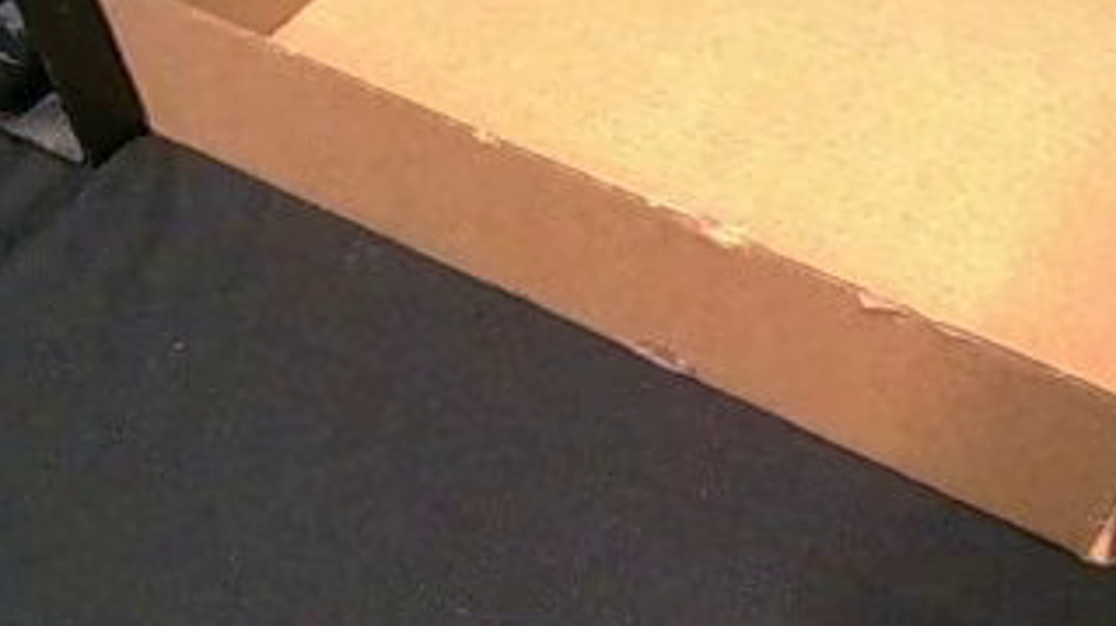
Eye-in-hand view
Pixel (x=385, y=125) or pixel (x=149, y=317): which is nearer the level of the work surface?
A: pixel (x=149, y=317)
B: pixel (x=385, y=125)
A: pixel (x=149, y=317)
